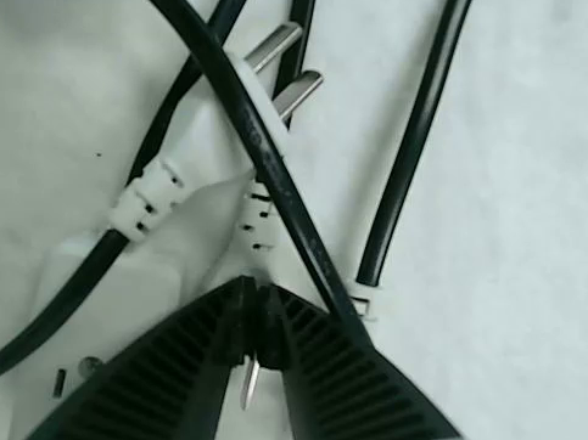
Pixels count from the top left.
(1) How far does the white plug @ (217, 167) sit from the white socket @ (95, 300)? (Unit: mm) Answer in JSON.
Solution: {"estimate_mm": 38}
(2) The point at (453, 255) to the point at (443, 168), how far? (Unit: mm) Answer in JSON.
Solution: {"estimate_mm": 21}
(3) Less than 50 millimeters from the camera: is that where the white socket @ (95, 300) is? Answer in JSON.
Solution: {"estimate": false}
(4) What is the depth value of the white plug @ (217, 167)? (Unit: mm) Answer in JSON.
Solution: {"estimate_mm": 112}
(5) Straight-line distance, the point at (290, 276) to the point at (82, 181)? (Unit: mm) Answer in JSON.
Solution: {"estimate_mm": 52}
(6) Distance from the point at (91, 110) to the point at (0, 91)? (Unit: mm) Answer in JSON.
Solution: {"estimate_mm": 20}
